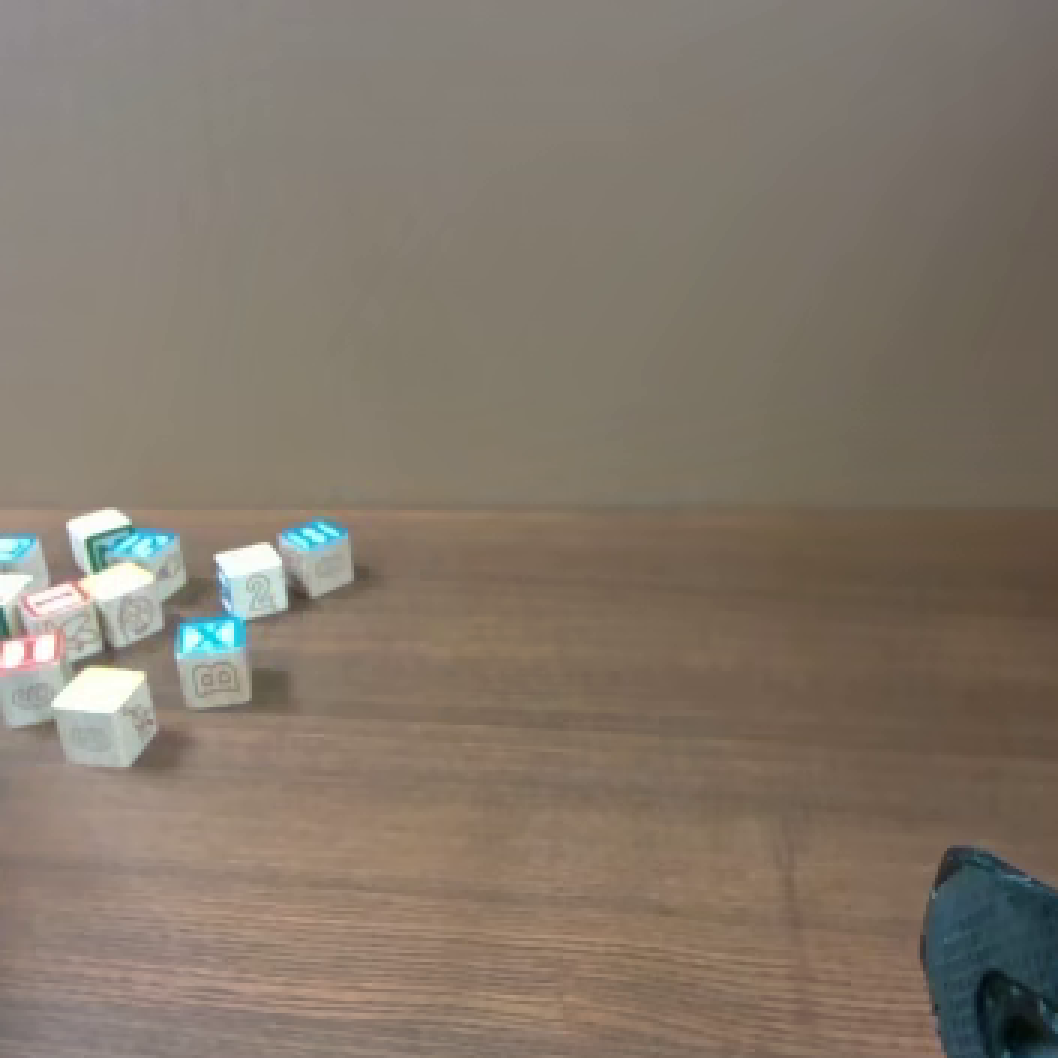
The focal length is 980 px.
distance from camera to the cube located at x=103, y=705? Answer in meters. About 0.40 meters.
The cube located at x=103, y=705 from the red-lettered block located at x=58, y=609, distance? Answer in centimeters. Approximately 10 centimeters.
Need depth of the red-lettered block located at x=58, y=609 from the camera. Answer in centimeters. It's about 48 centimeters away.
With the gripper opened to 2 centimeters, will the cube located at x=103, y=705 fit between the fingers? No.
